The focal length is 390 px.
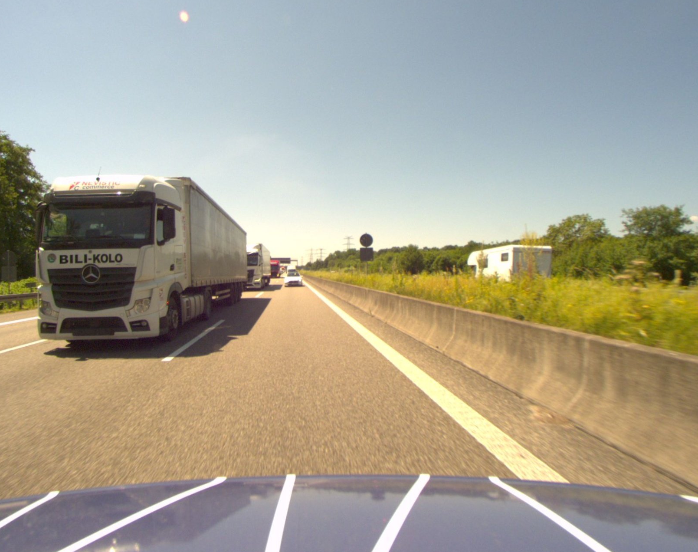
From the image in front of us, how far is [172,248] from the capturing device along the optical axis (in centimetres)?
859

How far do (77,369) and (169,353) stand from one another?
1769 mm

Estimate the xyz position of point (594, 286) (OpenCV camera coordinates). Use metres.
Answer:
(4.42, 0.20, 8.06)

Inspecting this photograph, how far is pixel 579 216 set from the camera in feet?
248

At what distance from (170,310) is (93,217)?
3115 millimetres

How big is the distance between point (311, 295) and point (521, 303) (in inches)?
738

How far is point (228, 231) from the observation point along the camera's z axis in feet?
54.6

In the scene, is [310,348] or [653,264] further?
[653,264]

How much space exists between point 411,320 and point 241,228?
45.4 feet

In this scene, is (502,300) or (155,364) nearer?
(155,364)

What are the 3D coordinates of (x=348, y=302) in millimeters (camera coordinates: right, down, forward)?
(-208, 1231, 18452)

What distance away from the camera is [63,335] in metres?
7.12

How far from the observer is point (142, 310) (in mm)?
7392

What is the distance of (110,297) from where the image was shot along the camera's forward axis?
7197mm

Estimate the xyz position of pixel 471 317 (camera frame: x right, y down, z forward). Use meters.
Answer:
(2.02, 0.72, 7.18)

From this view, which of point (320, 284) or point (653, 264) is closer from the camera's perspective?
point (320, 284)

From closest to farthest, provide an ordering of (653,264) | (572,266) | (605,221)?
(572,266) → (653,264) → (605,221)

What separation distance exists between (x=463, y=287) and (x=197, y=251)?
7050mm

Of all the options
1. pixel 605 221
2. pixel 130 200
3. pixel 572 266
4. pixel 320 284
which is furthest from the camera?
pixel 605 221

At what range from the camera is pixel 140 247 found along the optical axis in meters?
7.37

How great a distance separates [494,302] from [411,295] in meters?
2.83

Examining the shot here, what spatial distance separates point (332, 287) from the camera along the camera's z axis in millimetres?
27527

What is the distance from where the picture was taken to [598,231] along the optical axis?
71.8 metres
